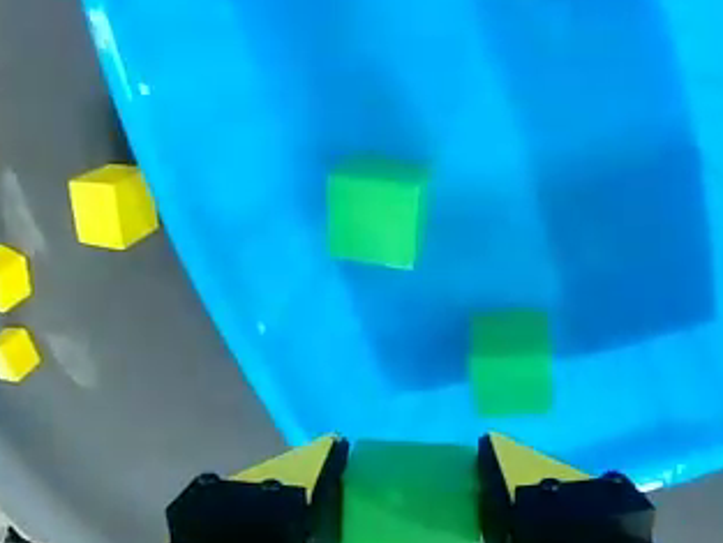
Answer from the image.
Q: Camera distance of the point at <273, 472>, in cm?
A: 9.7 cm
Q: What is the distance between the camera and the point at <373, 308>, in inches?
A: 8.1 in
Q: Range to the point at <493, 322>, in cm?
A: 18.3 cm
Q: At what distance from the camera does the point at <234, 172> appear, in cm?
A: 15.6 cm
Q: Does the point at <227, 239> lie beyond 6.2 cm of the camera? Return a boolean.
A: true
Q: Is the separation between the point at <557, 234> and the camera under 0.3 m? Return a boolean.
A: true
